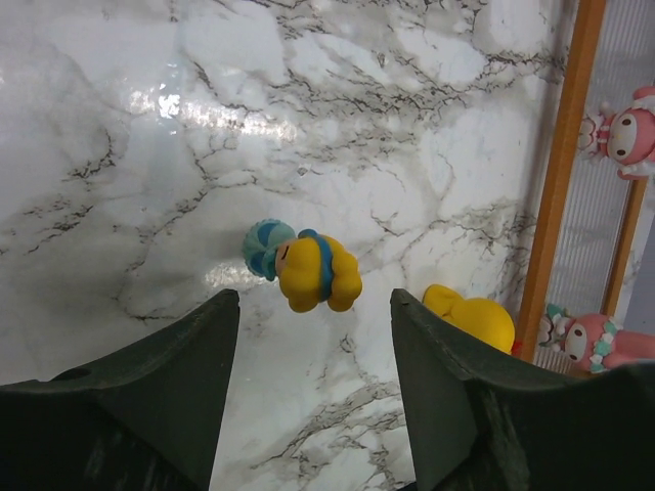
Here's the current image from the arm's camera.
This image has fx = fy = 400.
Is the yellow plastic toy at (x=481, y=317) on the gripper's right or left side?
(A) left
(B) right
B
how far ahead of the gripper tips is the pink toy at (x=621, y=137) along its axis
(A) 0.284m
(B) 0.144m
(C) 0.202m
B
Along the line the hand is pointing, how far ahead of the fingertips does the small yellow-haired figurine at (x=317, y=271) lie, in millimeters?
5mm
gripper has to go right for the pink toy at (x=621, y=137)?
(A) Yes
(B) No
A
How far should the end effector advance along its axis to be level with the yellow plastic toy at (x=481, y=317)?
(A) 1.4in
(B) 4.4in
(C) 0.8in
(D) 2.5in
A
